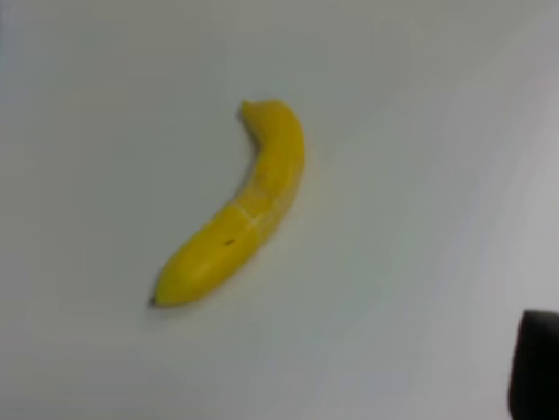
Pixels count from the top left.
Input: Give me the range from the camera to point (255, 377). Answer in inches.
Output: 15.3 in
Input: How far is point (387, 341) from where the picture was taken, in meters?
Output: 0.400 m
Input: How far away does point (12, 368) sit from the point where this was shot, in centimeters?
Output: 39.7 cm
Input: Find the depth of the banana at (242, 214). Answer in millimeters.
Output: 423 mm
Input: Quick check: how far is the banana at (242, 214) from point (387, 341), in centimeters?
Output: 11.8 cm
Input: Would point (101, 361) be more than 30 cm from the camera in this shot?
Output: yes
